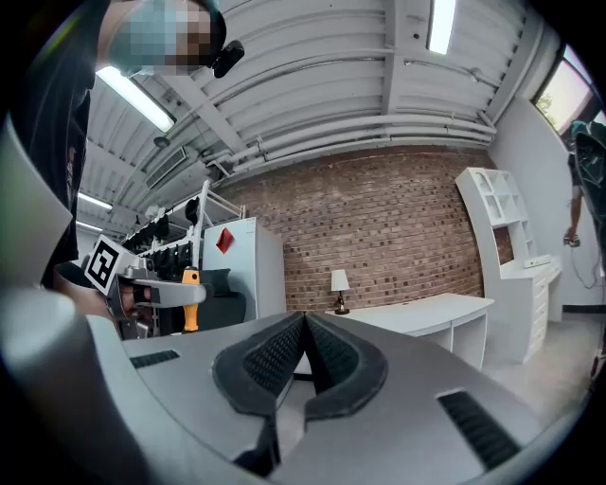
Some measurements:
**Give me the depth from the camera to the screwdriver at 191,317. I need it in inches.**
6.5 in

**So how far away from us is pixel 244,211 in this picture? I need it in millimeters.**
1759 mm

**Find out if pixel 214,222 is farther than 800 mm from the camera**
yep

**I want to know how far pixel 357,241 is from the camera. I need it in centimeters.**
138.4 cm

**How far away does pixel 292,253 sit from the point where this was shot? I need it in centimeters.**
153.1 cm

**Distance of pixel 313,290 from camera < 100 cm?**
nope

